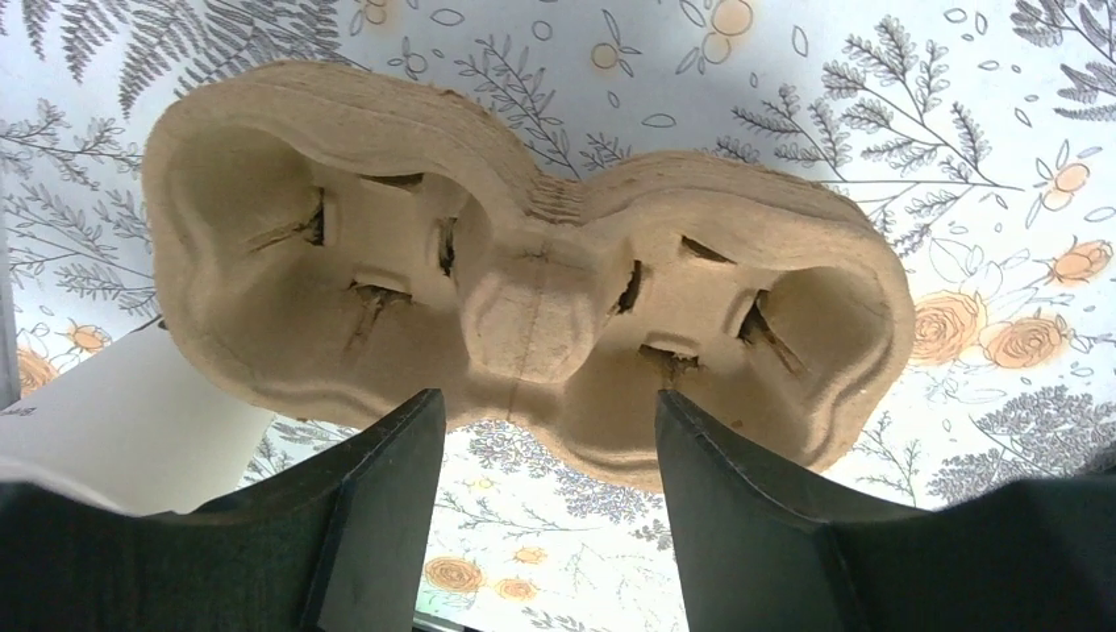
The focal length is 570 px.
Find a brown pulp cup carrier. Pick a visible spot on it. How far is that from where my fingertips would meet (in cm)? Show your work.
Where the fingertips would meet: at (552, 393), depth: about 14.9 cm
Brown pulp cup carrier: at (384, 266), depth: about 19.2 cm
Forward = object depth - fingertip depth = 19.2 - 14.9 = 4.3 cm
Right of the fingertips: about -5.8 cm
Down from the fingertips: about -3.8 cm
Straight-line distance = sqrt(forward^2 + right^2 + down^2) = sqrt(4.3^2 + (-5.8)^2 + (-3.8)^2) = 8.2 cm
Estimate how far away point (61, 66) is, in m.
0.204
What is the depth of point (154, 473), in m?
0.181
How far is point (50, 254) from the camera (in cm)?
24.9
